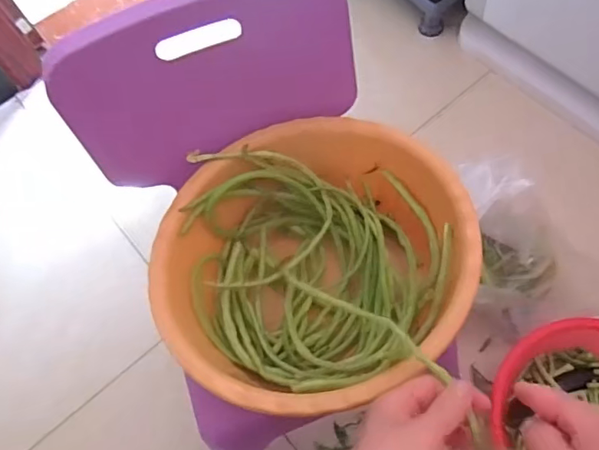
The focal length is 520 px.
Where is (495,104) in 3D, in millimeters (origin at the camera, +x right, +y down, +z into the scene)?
(387, -239, 1008)

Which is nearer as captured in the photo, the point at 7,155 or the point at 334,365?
the point at 334,365

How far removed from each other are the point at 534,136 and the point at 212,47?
0.722m

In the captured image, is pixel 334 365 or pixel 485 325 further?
pixel 485 325

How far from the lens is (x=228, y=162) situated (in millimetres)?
557

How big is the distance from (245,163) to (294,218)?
0.268 ft

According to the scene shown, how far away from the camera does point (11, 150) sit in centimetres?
98.7

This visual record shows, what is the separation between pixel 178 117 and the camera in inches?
21.14

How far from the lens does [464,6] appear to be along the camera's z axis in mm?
974

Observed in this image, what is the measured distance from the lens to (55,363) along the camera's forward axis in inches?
34.04

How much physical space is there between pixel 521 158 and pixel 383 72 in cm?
38.7

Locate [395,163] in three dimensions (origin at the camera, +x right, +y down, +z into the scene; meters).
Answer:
(0.102, -0.065, 0.545)

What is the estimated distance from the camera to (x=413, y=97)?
3.837 feet

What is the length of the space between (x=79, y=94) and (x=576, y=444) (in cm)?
46.6

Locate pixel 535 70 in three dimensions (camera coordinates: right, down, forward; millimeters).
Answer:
(446, -292, 957)

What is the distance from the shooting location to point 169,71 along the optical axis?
1.649 ft

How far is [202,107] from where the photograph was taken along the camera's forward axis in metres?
0.541

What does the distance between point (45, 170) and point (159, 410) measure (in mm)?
478

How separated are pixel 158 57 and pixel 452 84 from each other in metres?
0.757

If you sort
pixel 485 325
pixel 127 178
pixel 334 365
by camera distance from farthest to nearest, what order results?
pixel 485 325, pixel 127 178, pixel 334 365

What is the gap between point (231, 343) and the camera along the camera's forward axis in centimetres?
50.8

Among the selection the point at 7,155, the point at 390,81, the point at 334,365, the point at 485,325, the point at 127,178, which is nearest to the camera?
the point at 334,365

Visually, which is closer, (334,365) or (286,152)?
(334,365)
